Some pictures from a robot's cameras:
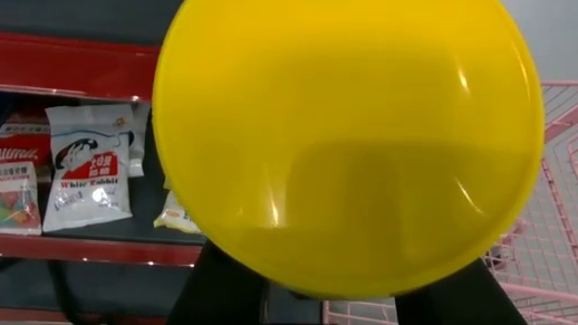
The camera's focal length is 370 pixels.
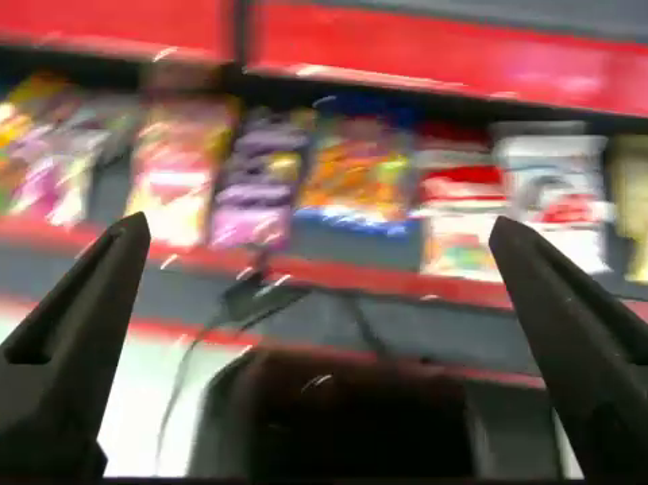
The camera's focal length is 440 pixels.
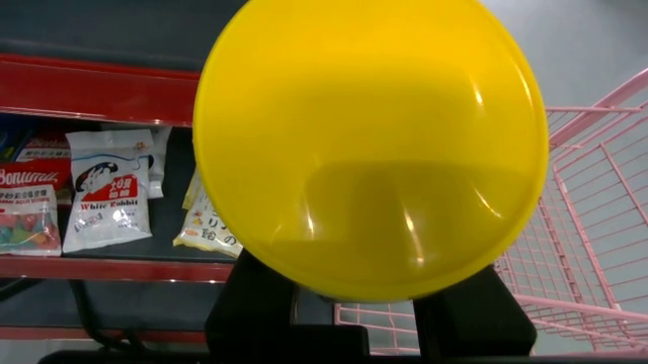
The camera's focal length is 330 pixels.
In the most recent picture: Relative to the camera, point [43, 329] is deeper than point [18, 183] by 11.0 in.
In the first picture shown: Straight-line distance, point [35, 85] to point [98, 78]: 1.8 in.
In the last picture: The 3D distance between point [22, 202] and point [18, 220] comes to 1.2 in.
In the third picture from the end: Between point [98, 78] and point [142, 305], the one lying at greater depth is point [142, 305].
